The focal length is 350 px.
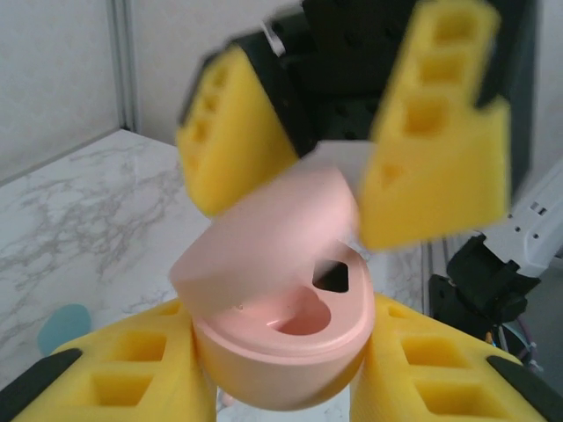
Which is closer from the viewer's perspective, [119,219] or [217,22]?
[119,219]

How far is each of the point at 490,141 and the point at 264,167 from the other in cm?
9.2

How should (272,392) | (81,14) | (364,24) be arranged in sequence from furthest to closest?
1. (81,14)
2. (364,24)
3. (272,392)

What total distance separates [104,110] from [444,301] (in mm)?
801

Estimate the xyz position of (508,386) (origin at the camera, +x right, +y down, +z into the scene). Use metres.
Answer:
(0.037, 0.028, 0.055)

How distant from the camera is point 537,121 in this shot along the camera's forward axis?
0.60 m

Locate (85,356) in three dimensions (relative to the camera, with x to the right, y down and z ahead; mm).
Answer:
(-35, 26, 62)

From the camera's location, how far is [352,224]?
7.6 cm

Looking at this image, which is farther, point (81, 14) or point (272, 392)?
point (81, 14)

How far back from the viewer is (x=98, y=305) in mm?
426

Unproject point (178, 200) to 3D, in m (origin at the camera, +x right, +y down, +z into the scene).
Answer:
(-0.184, -0.018, 0.628)

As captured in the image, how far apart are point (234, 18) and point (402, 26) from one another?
2.169 ft

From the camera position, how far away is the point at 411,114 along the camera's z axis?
0.266 ft

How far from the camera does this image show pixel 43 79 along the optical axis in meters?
0.62

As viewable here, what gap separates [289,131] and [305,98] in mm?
19

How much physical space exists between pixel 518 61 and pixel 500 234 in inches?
15.09

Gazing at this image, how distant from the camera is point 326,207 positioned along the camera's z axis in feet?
0.23

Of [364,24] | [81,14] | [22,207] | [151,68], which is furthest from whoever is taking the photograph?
[151,68]

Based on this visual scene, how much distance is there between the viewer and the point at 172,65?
2.538ft

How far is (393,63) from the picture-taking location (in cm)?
12.8

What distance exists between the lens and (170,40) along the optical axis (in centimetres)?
74.4

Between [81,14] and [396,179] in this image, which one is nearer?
[396,179]
